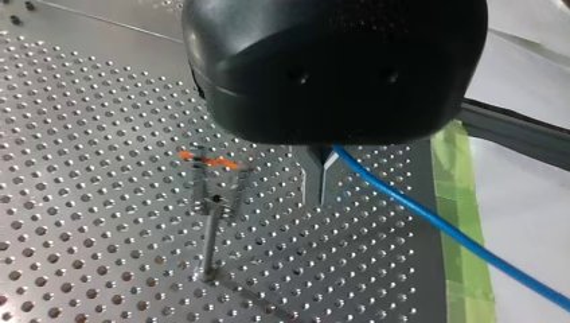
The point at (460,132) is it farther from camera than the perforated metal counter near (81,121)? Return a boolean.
True

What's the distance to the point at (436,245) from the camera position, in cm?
About 42.4 centimeters from the camera.

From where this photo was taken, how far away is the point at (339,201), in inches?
The point at (339,201) sits about 16.8 inches away.

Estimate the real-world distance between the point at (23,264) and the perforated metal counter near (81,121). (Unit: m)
Close to 0.154 meters.

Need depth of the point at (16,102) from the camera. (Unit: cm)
The depth is 40.8 centimeters.

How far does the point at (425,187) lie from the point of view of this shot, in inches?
About 18.3 inches from the camera.

